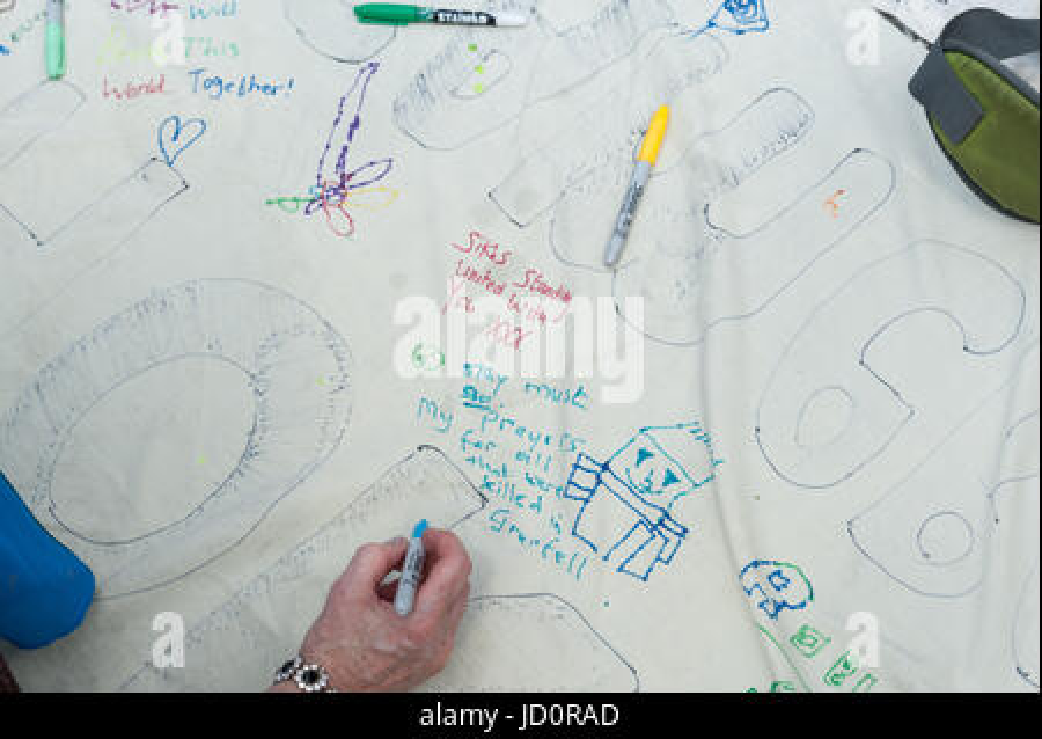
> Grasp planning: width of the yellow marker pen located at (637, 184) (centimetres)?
About 1.4 cm across.
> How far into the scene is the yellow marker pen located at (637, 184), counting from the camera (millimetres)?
1158 mm from the camera.
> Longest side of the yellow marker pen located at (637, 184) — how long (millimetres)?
Approximately 144 mm.
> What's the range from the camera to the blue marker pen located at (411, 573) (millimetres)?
Somewhere near 1060 mm.
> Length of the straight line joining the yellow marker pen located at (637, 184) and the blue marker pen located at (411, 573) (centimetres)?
That's roughly 37.6 cm.
